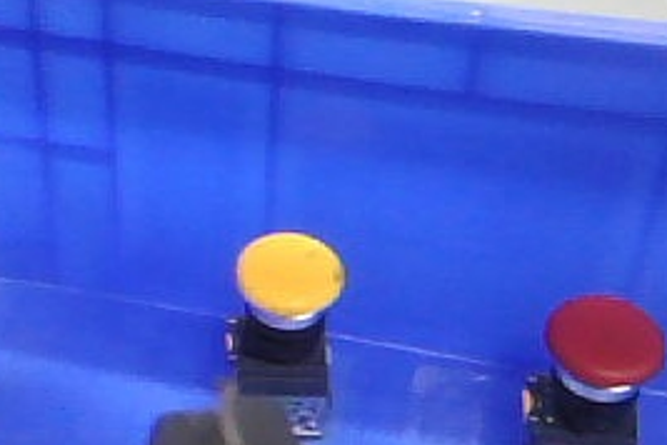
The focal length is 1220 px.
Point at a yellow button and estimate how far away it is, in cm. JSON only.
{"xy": [291, 276], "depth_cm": 41.4}
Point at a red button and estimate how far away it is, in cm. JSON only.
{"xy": [608, 341], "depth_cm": 39.2}
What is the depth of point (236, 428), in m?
0.107
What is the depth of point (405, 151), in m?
0.430
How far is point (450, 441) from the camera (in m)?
0.449
